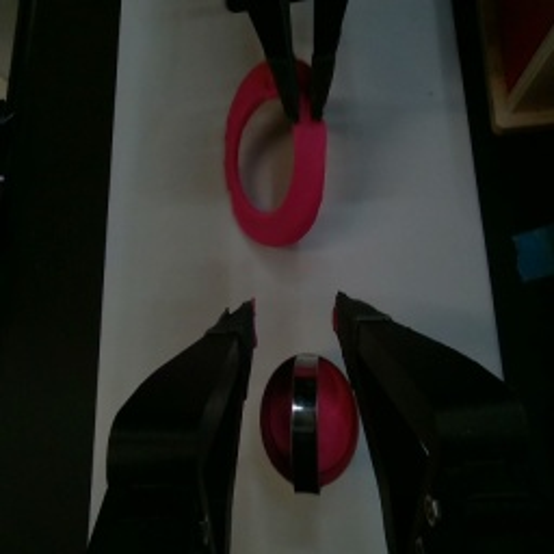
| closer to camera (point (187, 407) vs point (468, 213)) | Point (187, 407) |
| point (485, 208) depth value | 21.7 cm |
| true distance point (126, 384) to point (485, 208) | 25.2 cm |
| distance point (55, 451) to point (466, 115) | 32.7 cm |
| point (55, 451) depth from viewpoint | 22.6 cm |
